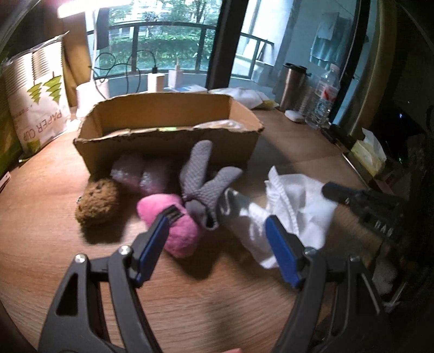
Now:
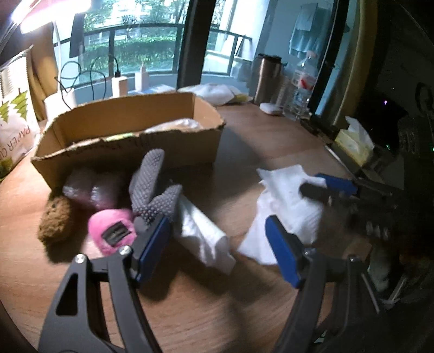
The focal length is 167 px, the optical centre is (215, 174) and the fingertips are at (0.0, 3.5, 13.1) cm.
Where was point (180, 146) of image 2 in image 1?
[225, 143]
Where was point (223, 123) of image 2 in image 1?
[263, 127]
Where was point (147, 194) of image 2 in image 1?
[199, 180]
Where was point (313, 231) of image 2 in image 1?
[324, 230]
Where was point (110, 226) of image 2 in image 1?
[165, 208]
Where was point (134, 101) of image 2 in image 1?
[177, 98]
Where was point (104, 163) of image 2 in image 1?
[154, 151]
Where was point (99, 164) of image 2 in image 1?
[149, 151]
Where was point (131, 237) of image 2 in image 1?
[185, 219]
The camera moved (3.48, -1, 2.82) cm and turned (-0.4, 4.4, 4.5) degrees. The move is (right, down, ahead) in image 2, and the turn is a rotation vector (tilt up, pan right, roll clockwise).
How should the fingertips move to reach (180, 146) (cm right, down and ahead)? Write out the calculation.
In image 1: (225, 143)
Lens distortion: small
With the camera's turn undone = (225, 143) rotated by (0.4, -4.4, -4.5) degrees = (210, 142)
Parallax in x = 210 - 180 = 30 px
Pixels from centre = 210 - 215 = -5 px
Depth = (focal length · move right - pixels from centre · move ahead) / parallax = (167 · 3.48 - (-5) · 2.82) / 30 = (581.16 - (-14.1)) / 30 = 595.26 / 30 = 19.8 cm
Right of the camera ≈ -4.2 cm
Down from the camera ≈ -3.5 cm
From the fingertips = (right, down, depth) - fingertips = (-4.2, -3.5, 19.8) - (0.0, 3.5, 13.1) = (-4.2, -7.0, 6.7) cm
Between the fingers? no
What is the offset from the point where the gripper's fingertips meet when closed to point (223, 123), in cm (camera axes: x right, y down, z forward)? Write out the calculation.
In image 1: (263, 127)
Lens distortion: too large to triangulate
Estimated depth ≈ 20.1 cm
Right of the camera ≈ 1.0 cm
Down from the camera ≈ -6.4 cm
From the fingertips = (right, down, depth) - fingertips = (1.0, -6.4, 20.1) - (0.0, 3.5, 13.1) = (1.0, -9.9, 7.0) cm
Between the fingers? no
